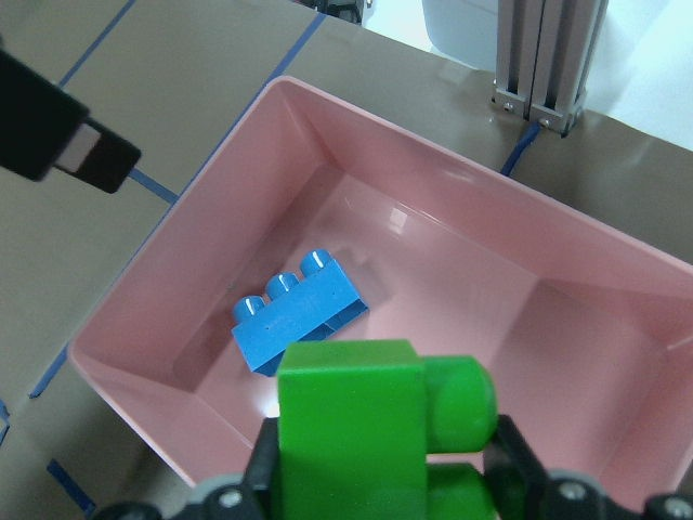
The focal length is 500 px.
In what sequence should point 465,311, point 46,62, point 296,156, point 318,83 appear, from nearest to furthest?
point 465,311 < point 296,156 < point 318,83 < point 46,62

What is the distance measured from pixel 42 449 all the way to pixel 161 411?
169mm

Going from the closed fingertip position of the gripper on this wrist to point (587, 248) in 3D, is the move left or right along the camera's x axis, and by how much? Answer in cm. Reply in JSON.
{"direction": "right", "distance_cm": 12.8}

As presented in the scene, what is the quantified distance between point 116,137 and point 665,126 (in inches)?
17.47

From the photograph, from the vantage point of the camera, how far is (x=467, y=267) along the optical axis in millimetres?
385

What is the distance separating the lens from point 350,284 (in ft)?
1.203

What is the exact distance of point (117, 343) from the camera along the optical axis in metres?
0.356

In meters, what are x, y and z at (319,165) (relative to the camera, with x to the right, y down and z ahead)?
(-0.025, -0.084, 0.446)

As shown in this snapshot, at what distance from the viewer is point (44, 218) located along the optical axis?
1.682ft

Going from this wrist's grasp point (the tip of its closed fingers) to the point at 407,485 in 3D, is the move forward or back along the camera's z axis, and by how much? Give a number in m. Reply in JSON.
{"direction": "back", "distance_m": 0.035}

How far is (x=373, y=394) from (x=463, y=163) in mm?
204

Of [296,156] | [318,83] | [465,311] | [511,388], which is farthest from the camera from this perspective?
[318,83]

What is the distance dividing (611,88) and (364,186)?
253 mm

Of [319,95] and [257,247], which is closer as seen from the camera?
[319,95]

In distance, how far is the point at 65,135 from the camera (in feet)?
0.566

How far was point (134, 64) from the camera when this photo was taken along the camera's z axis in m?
0.555

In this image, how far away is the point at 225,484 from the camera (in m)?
0.112

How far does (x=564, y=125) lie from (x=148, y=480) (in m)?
0.426

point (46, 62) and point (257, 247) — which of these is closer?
point (257, 247)

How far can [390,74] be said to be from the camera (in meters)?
0.465

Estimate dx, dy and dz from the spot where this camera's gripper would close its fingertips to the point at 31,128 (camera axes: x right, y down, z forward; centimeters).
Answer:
(-11.4, -10.0, 0.2)

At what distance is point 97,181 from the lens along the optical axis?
201mm

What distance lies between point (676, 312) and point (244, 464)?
288 mm

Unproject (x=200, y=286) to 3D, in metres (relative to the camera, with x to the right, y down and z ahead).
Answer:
(-0.118, 0.021, 0.403)

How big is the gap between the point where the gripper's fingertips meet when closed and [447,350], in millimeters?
217

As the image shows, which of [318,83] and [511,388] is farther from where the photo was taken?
[318,83]

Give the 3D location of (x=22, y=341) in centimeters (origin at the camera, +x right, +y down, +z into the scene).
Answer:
(-30.5, 7.6, 46.8)
